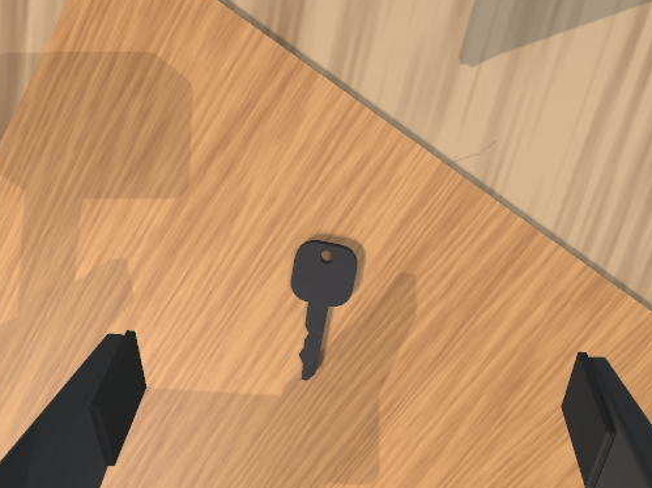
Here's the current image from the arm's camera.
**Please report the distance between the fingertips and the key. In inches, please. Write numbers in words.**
Three inches

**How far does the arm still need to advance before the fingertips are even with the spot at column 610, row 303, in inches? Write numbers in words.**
Three inches

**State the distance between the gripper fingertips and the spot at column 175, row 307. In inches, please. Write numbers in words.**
Four inches

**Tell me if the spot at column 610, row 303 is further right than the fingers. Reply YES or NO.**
YES

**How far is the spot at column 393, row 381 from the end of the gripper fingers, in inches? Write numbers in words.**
Four inches

